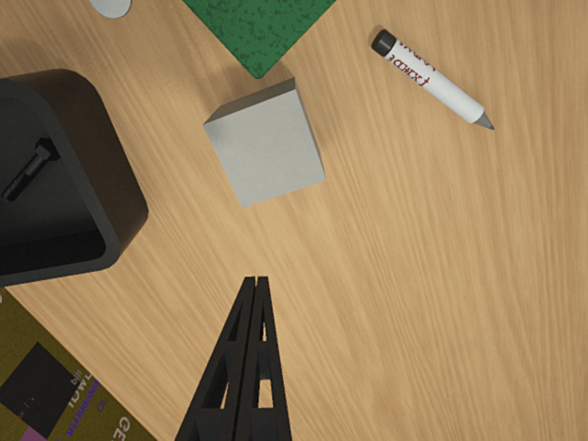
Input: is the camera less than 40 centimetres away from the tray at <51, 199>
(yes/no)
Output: yes
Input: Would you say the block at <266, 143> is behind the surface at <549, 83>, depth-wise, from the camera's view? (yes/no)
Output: no
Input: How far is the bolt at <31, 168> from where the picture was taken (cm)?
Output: 21.6
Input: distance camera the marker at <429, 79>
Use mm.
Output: 194
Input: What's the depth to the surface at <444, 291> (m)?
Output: 0.279
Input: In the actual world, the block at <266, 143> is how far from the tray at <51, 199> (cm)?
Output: 16.2
